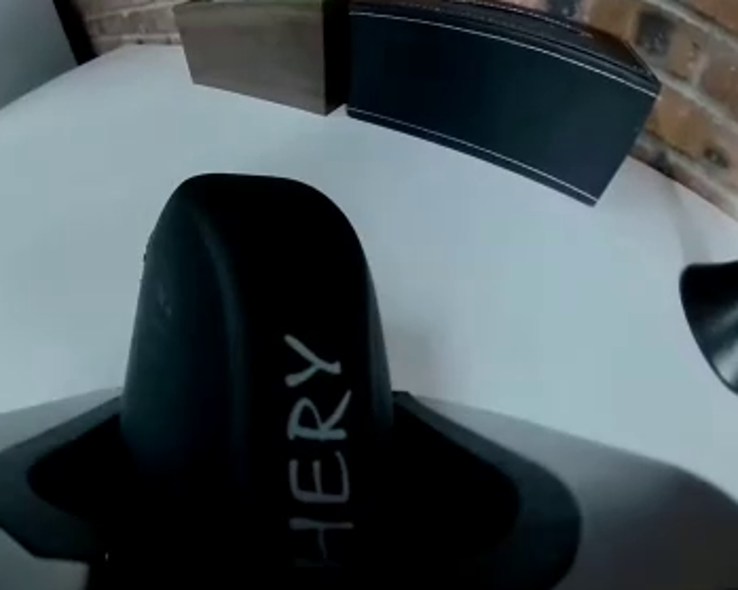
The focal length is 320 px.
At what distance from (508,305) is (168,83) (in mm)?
432

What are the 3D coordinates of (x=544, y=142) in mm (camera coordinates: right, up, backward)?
(121, 94, -196)

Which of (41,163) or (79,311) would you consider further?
(41,163)

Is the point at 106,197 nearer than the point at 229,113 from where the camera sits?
Yes

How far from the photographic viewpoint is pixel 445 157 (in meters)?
0.228

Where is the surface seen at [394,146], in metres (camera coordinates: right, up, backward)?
(0.023, 0.110, -0.231)

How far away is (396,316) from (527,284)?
0.077 meters

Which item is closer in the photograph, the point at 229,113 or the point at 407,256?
the point at 407,256

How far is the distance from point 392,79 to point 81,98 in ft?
1.447

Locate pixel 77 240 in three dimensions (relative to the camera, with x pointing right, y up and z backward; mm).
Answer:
(-194, 31, -154)

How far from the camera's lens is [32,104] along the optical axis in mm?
269

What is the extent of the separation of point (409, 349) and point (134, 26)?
77.4cm

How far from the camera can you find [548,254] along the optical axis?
188 millimetres

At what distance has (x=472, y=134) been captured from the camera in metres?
0.216

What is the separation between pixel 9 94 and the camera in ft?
1.102

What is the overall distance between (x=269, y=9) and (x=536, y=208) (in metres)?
0.250

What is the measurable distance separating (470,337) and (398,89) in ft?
0.589

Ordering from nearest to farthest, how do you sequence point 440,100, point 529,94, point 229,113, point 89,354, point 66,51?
point 89,354 → point 529,94 → point 440,100 → point 229,113 → point 66,51

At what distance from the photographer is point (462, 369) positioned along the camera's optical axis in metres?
0.148

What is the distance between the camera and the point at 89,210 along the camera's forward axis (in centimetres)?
16.8

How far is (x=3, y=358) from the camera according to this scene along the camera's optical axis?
106mm

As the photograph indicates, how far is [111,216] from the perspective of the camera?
0.551 feet

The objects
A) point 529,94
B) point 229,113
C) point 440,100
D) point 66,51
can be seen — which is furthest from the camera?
point 66,51
